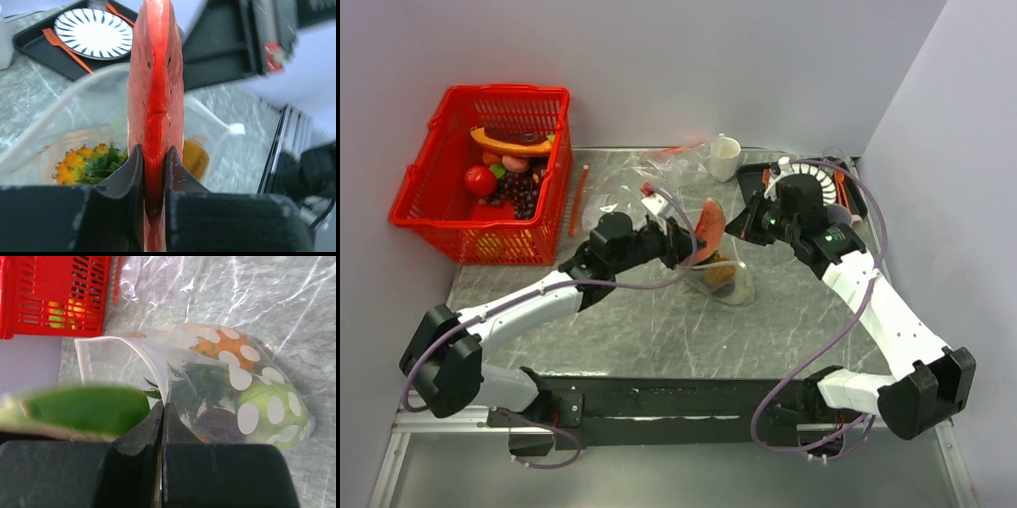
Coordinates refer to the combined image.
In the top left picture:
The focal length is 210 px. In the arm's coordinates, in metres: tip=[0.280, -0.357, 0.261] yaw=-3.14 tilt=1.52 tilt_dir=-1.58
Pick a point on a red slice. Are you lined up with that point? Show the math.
Red slice: pixel (155, 78)
Where the gripper would land if lowered straight down: (158, 151)
Gap right in the image ≈ -0.019 m
Gap up in the image ≈ 0.001 m
Image right, in the arm's axes = (cos(yaw), sin(yaw)) = (cos(-3.14), sin(-3.14)) = (-1.000, -0.002)
Image up, in the arm's axes = (-sin(yaw), cos(yaw)) = (0.002, -1.000)
Move = gap right · image right + gap up · image up = -0.019 · (-1.000, -0.002) + 0.001 · (0.002, -1.000) = (0.019, -0.001) m
New position = tip + move = (0.280, -0.357) + (0.019, -0.001) = (0.299, -0.358) m
Length of the move = √(0.019² + (-0.001)²) = 0.019 m
Lined up (within 0.02 m)? 0.019 < 0.02, so yes
